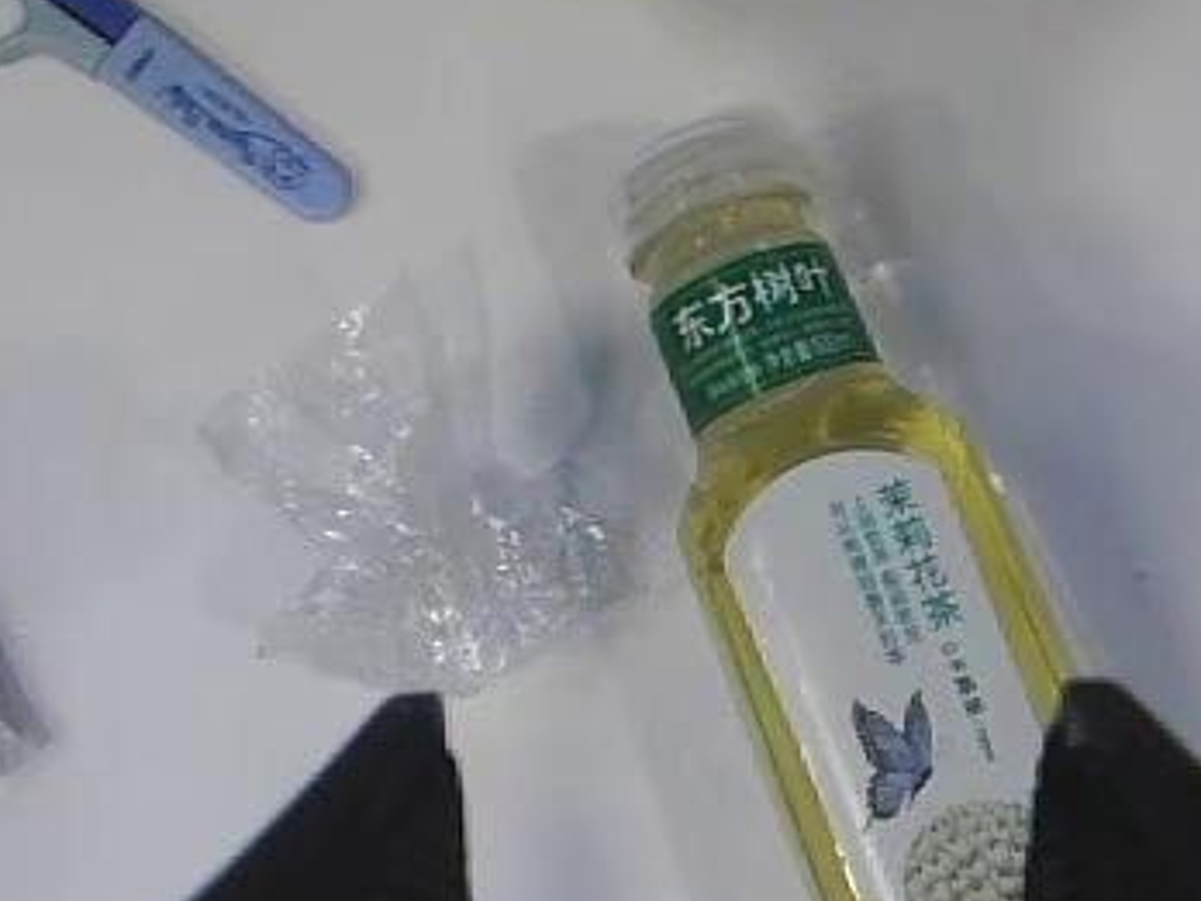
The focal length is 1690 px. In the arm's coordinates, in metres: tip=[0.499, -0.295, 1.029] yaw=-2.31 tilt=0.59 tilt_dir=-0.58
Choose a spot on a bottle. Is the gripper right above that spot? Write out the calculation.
Bottle: at (878, 609)
Spot straight below the gripper: (828, 682)
Error right in the picture ≈ 0.010 m
Error up in the picture ≈ 0.013 m
Picture right, in the arm's axes = (cos(yaw), sin(yaw)) = (cos(-2.31), sin(-2.31)) = (-0.674, -0.739)
Picture up, in the arm's axes = (-sin(yaw), cos(yaw)) = (0.739, -0.674)
Move = error right × picture right + error up × picture up = 0.010 × (-0.674, -0.739) + 0.013 × (0.739, -0.674) = (0.003, -0.016) m
New position = tip + move = (0.499, -0.295) + (0.003, -0.016) = (0.502, -0.311) m
Distance to move = √(0.003² + (-0.016)²) = 0.016 m
Lined up (within 0.02 m)? 0.016 < 0.02, so yes
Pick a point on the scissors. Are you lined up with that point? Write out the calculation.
Scissors: at (81, 22)
Spot straight below the gripper: (828, 682)
Error right in the picture ≈ -0.178 m
Error up in the picture ≈ 0.155 m
Picture right, in the arm's axes = (cos(yaw), sin(yaw)) = (cos(-2.31), sin(-2.31)) = (-0.674, -0.739)
Picture up, in the arm's axes = (-sin(yaw), cos(yaw)) = (0.739, -0.674)
Move = error right × picture right + error up × picture up = -0.178 × (-0.674, -0.739) + 0.155 × (0.739, -0.674) = (0.235, 0.027) m
New position = tip + move = (0.499, -0.295) + (0.235, 0.027) = (0.734, -0.268) m
Distance to move = √(0.235² + 0.027²) = 0.237 m
Lined up (within 0.02 m)? 0.237 ≥ 0.02, so no
